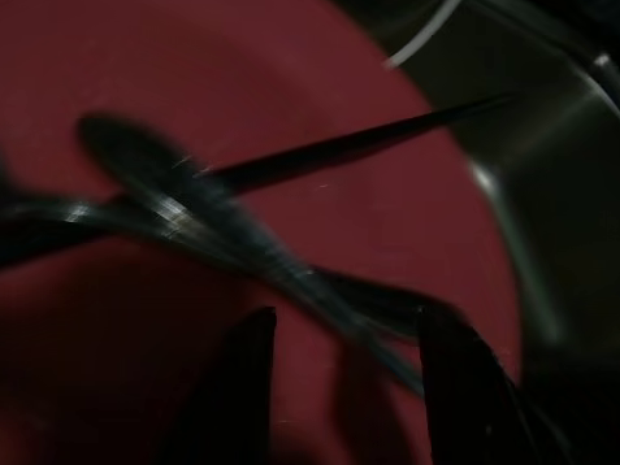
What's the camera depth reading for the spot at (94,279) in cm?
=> Roughly 11.3 centimetres from the viewpoint.
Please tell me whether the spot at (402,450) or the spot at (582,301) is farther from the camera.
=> Probably the spot at (582,301).
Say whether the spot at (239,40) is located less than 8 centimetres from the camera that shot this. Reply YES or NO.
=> NO
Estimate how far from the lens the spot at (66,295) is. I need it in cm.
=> 10.8 centimetres.
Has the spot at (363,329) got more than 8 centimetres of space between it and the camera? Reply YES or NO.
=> YES
